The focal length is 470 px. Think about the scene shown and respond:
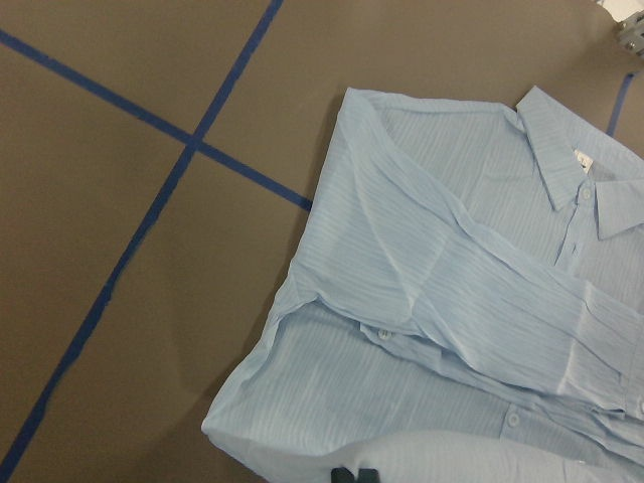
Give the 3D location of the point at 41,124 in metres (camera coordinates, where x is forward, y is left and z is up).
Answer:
(0.375, 0.226, 0.097)

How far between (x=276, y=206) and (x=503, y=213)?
9.41 inches

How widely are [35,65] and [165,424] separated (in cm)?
30.8

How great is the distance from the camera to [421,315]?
0.441 metres

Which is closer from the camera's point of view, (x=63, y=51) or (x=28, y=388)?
(x=28, y=388)

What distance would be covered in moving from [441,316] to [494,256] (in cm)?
8.7

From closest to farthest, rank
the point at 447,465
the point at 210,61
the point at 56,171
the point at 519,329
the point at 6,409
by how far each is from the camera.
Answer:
the point at 447,465 < the point at 6,409 < the point at 56,171 < the point at 210,61 < the point at 519,329

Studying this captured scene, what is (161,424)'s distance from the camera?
1.194 feet

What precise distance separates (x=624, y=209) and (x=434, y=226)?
0.817ft

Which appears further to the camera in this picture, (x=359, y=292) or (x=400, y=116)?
(x=400, y=116)

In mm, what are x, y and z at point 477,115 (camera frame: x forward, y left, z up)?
(499, -165, 137)

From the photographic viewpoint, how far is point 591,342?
488mm

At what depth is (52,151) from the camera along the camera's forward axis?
37.4 cm

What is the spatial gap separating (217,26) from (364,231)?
9.15 inches

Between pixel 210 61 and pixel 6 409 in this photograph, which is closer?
pixel 6 409

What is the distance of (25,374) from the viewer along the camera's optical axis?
344 millimetres

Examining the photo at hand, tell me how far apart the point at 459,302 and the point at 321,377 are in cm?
15.4

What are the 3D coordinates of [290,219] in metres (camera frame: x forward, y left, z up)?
(0.421, 0.029, 0.022)

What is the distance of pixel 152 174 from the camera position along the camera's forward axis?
39.4 cm

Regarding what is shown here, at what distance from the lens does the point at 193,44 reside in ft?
1.380

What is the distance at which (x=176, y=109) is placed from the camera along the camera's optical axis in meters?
0.407

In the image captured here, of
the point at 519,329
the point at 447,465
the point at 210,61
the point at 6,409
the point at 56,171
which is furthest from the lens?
the point at 519,329

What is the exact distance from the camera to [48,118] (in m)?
0.377
